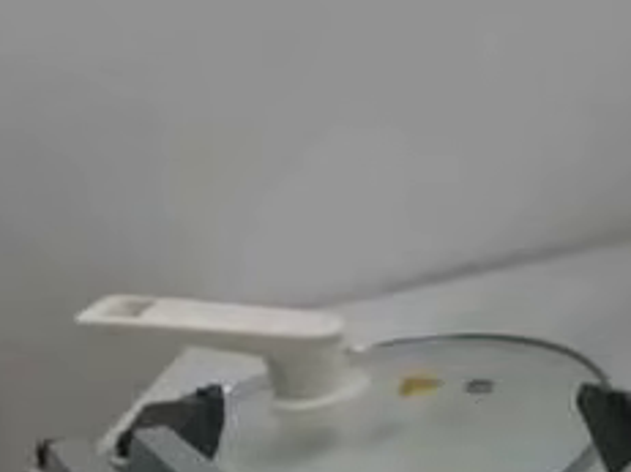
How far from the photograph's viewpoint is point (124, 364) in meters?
0.856

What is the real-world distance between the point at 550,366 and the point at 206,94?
16.80 inches

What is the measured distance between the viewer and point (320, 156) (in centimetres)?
78.3

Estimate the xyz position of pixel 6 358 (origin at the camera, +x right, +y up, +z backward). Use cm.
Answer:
(-29.5, -11.7, -88.1)

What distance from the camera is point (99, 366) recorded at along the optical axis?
2.832ft

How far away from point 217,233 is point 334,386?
0.372 meters

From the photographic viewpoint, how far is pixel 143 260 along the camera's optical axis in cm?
83.3

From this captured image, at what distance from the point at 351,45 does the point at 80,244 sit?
0.311 m

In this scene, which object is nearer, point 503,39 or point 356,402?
point 356,402

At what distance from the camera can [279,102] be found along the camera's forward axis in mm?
780

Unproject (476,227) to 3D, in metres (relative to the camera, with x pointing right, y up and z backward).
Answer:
(0.139, 0.008, -0.769)

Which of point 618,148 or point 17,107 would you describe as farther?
point 17,107

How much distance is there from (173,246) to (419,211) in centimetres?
22.6

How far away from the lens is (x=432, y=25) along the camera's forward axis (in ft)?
2.439

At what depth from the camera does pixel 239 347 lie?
0.464 m

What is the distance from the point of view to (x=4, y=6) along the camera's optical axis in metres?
0.810

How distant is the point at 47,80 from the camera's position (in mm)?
817

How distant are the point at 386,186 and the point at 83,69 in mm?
291

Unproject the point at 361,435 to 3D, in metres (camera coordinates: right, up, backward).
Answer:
(0.024, -0.099, -0.451)

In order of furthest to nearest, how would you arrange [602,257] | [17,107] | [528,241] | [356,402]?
[17,107], [528,241], [602,257], [356,402]

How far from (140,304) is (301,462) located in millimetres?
131

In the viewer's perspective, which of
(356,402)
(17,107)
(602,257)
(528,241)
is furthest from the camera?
(17,107)

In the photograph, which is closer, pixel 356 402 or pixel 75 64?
pixel 356 402
